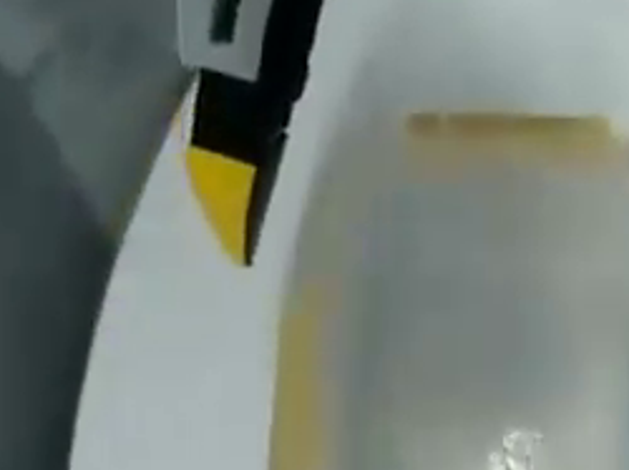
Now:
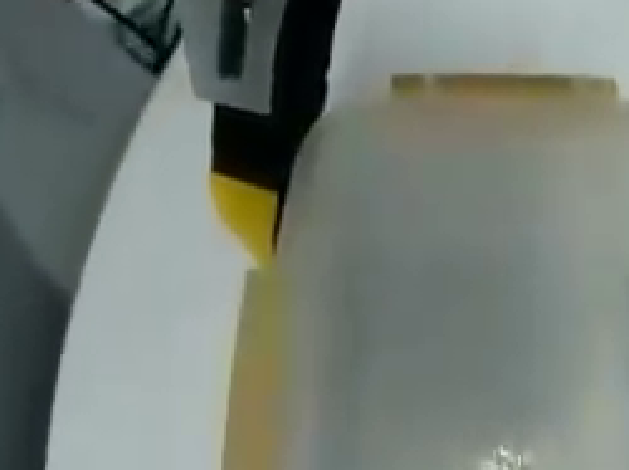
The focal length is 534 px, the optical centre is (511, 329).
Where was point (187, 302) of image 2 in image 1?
hidden
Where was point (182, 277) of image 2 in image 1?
hidden
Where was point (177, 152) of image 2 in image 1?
hidden
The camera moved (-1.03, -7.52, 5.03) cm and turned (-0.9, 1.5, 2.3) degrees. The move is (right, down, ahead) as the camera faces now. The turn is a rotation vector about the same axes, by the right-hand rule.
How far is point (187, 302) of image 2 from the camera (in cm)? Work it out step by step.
In image 1: hidden, so can't triangulate
Depth by eye ≈ 18.5 cm
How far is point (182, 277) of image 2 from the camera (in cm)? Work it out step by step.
In image 1: hidden, so can't triangulate
Depth by eye ≈ 18.9 cm
